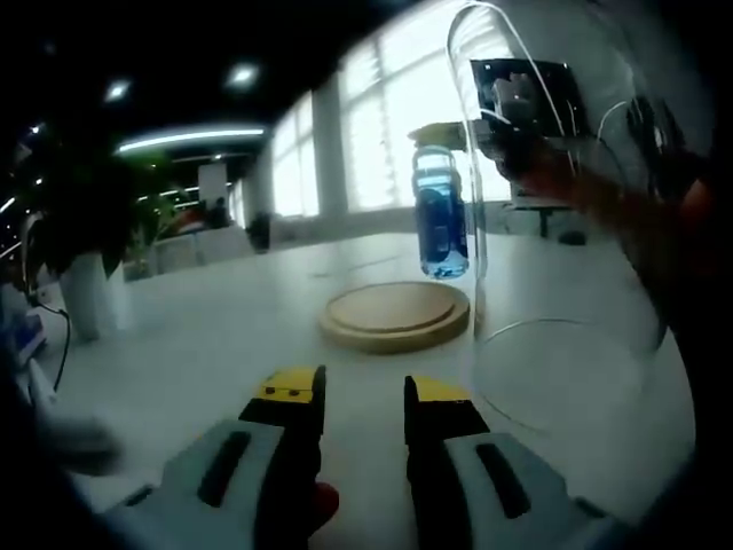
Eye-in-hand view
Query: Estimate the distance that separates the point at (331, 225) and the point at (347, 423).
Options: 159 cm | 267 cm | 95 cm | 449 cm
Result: 267 cm
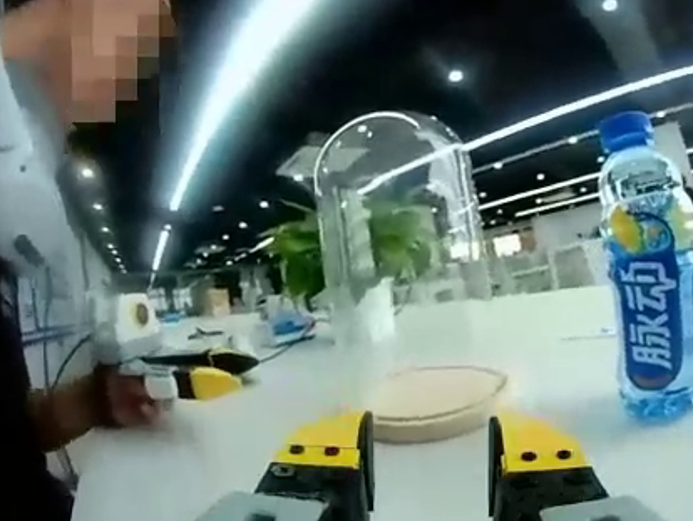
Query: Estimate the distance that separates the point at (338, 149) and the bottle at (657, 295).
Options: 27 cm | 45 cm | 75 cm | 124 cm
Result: 27 cm
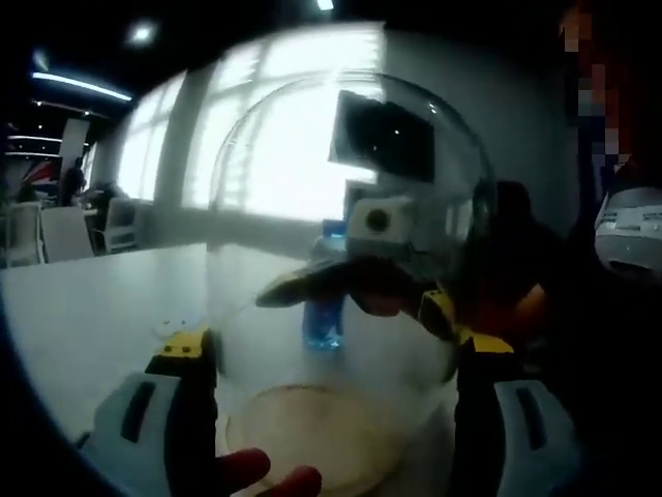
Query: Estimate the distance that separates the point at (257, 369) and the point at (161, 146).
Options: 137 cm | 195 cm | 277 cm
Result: 277 cm
